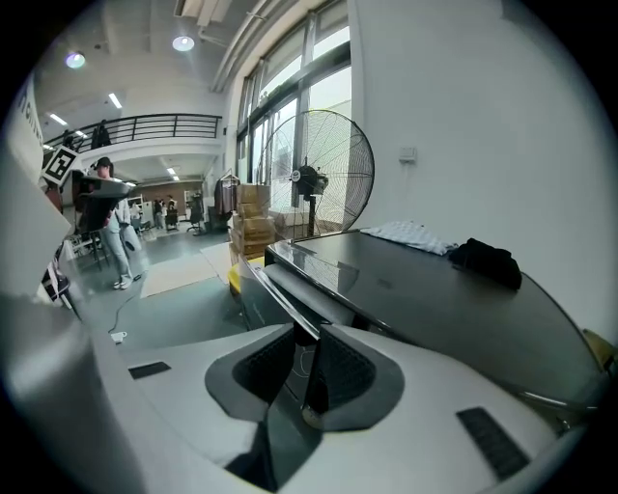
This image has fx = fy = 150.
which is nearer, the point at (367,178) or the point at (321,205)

The point at (367,178).

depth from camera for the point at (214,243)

Around 2.898 m.

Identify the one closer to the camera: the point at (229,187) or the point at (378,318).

The point at (378,318).

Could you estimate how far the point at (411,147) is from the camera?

Around 0.601 m.

